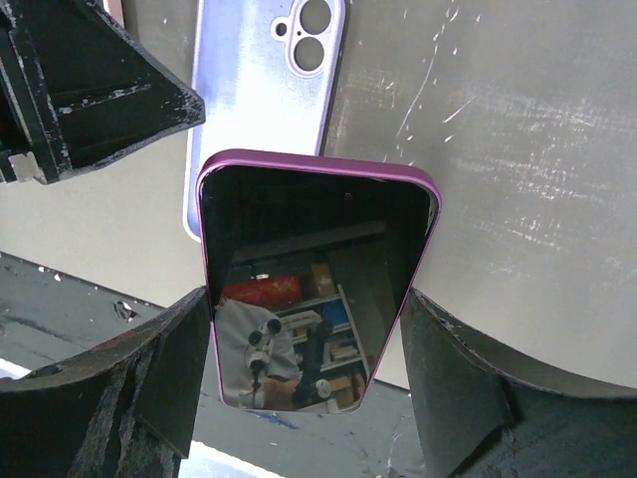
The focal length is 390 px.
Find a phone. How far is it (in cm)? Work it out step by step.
Position in the image: (315, 241)
Edge pixels: (206, 275), (406, 294)
Apparent size = sqrt((406 - 206)**2 + (294 - 275)**2) = 201 px
Actual size ~ 6.9 cm
Depth = focal length * actual size / apparent size = 390 * 6.9 / 201 = 13.4 cm
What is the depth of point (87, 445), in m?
0.063
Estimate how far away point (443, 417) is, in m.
0.100
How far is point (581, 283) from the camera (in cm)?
19.9
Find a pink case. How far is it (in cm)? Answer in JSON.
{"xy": [302, 163], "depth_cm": 10.8}
